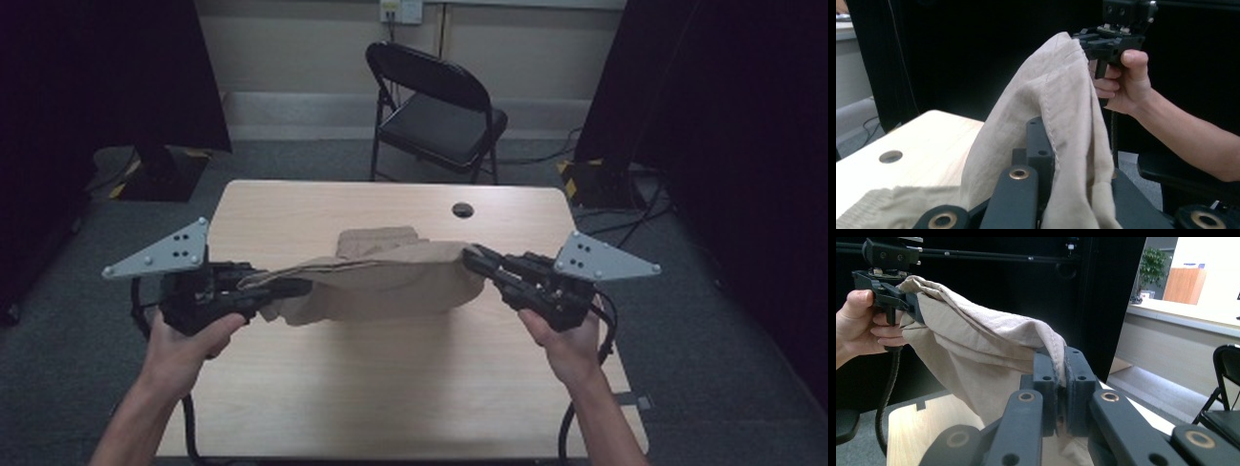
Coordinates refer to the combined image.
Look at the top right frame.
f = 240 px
What's the distance to the point at (x=979, y=66) from the camera position? Reply in plain English. The depth of the point at (x=979, y=66) is 4.5 feet.
Which one is closer up, the point at (x=902, y=64) or the point at (x=873, y=145)? Reply in plain English. The nearer to the camera, of the point at (x=902, y=64) and the point at (x=873, y=145), is the point at (x=873, y=145).
How far from the camera would you say the point at (x=990, y=27) is? Reply in plain English. The point at (x=990, y=27) is at a depth of 4.1 feet.
